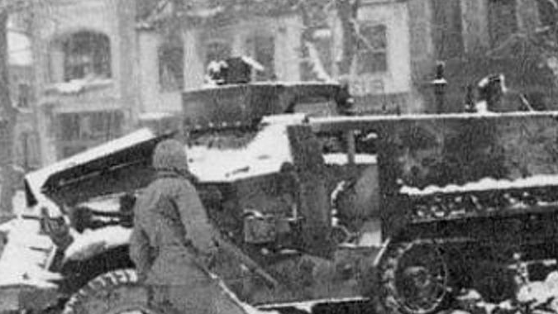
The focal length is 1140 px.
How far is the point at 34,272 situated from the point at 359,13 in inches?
1010

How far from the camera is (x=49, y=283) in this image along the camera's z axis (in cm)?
808

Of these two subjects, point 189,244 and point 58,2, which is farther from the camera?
point 58,2

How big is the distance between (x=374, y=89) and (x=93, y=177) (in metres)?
24.2

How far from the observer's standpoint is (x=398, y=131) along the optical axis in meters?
9.64

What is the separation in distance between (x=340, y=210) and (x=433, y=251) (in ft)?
3.15

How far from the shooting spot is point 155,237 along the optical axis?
7314mm

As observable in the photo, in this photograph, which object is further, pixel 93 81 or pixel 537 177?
pixel 93 81

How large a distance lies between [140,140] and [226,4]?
27024 mm

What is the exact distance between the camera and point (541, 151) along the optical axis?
34.4 ft

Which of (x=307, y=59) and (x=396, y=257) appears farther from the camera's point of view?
(x=307, y=59)

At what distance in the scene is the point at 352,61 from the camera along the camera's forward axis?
25587mm

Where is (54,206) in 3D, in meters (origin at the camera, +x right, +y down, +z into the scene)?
(-1.70, 0.38, 8.64)

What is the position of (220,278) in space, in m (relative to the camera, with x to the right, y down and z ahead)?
(-0.45, 0.93, 8.78)

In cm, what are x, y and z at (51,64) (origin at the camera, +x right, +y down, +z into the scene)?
(-759, -310, 3805)

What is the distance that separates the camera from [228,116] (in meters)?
10.1

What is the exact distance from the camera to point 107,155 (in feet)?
28.9

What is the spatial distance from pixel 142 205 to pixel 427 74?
24757mm

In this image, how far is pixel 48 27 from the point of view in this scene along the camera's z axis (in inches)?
1486

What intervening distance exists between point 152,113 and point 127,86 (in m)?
1.24

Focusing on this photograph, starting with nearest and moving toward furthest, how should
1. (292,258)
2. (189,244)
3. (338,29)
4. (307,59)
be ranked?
(189,244) → (292,258) → (307,59) → (338,29)

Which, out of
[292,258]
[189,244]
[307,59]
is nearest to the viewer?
[189,244]

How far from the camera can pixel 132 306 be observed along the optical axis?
7.94 m
